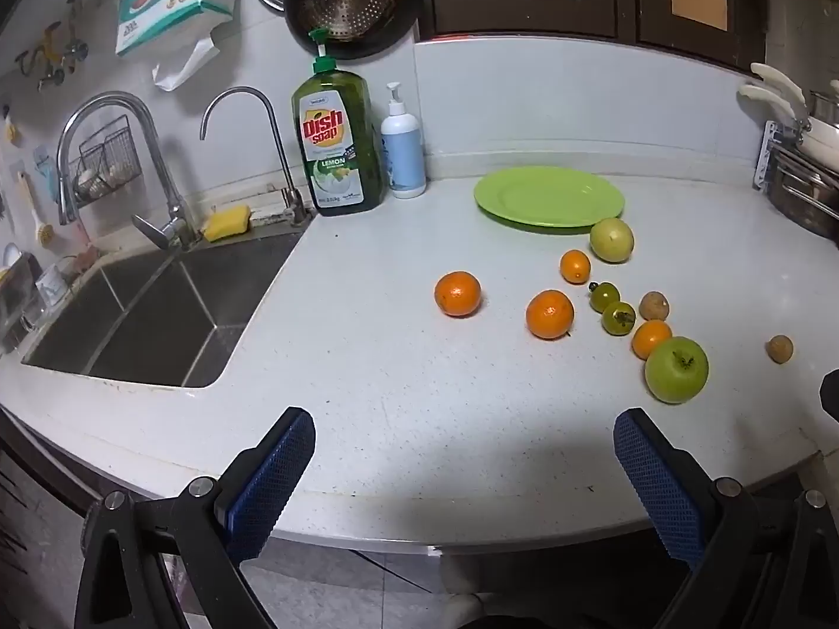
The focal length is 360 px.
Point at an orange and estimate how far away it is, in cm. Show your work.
Location: (549, 315)
Edge pixels: (525, 314), (573, 314)
Size in pixels = 573 - 525 = 48 px
Real size: about 4.0 cm
Distance = focal length * real size / size in pixels = 360 * 4.0 / 48 = 30.0 cm
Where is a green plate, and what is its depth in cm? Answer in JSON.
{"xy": [538, 195], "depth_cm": 52.7}
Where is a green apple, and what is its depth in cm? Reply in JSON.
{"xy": [676, 366], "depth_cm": 21.9}
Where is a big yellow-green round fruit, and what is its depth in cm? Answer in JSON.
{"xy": [610, 238], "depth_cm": 36.2}
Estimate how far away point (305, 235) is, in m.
0.495
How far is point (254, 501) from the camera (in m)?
0.066
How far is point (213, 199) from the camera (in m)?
0.612
